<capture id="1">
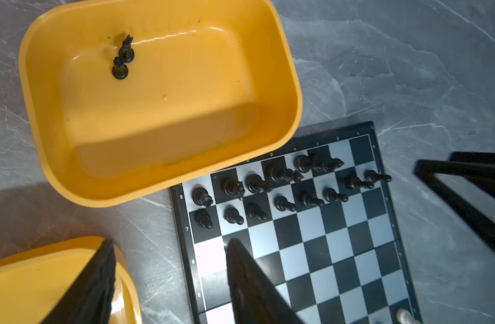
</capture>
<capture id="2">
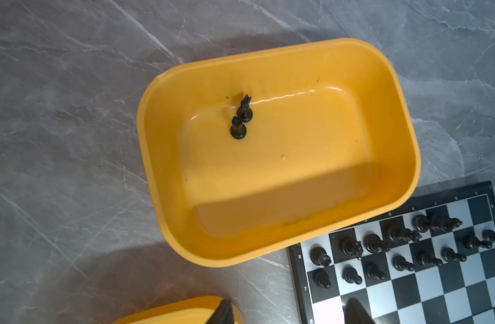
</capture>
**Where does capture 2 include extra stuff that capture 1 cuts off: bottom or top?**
Top

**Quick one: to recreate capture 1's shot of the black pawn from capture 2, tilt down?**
Yes

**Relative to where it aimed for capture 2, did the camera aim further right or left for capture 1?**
Right

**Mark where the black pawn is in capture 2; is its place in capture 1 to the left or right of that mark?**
Left

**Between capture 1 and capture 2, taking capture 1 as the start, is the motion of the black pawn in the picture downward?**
Yes

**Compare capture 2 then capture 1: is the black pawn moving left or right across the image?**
Left

